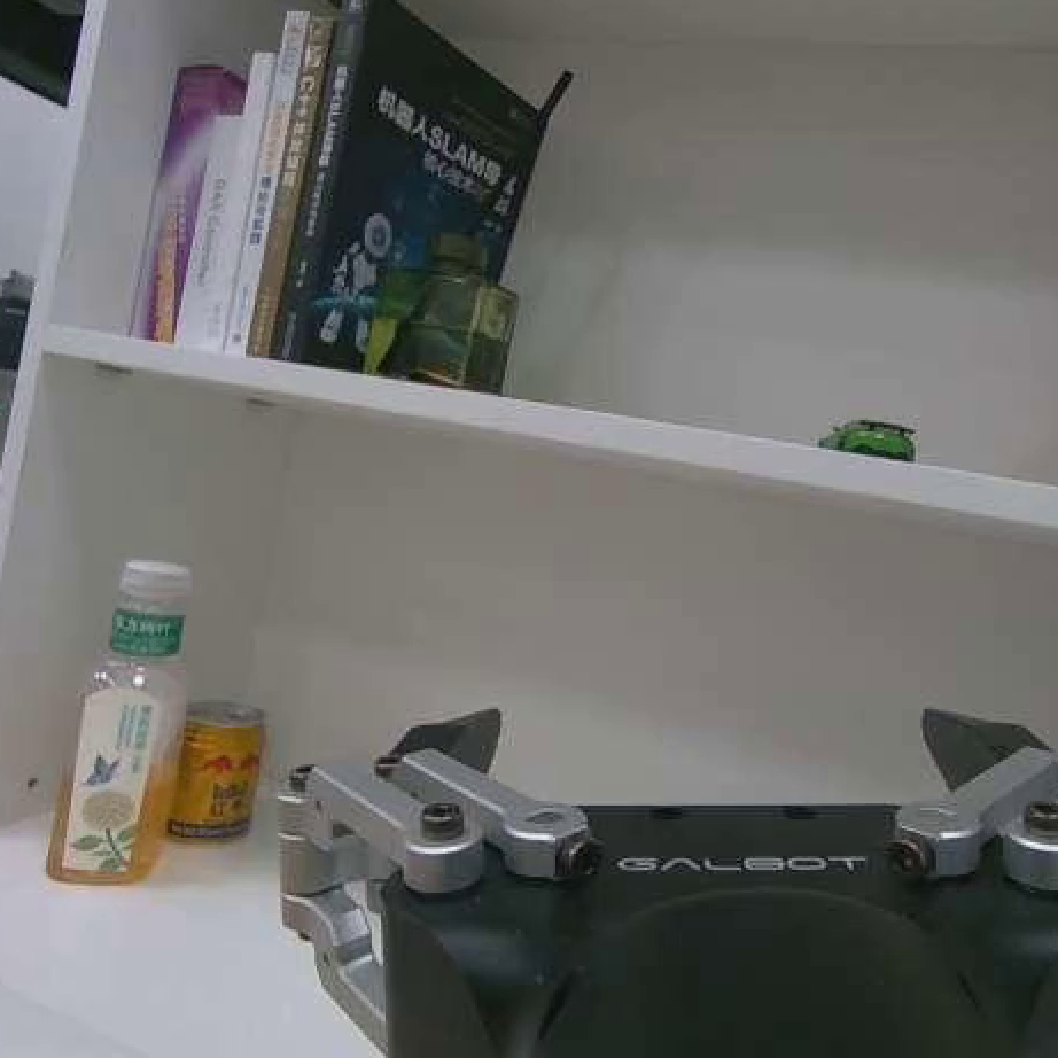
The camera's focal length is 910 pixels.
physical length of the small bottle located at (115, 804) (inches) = 8
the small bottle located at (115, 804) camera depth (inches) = 22
